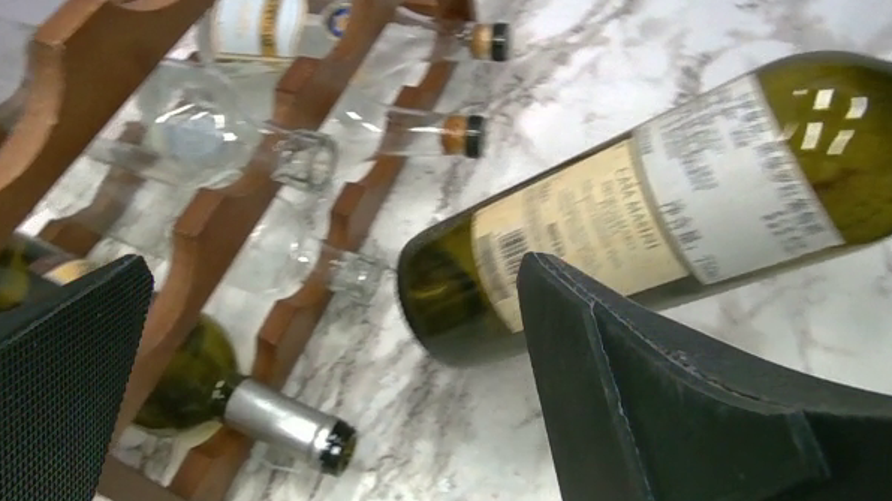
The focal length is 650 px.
So how long's the white label at (734,198)?
=> Somewhere around 0.064 m.
I'd like the distance from the camera to the wine bottle at (792,165).
=> Maybe 0.210 m.
Say how far the white label at (734,198) is from the wine bottle at (792,165).
=> About 0.020 m apart.
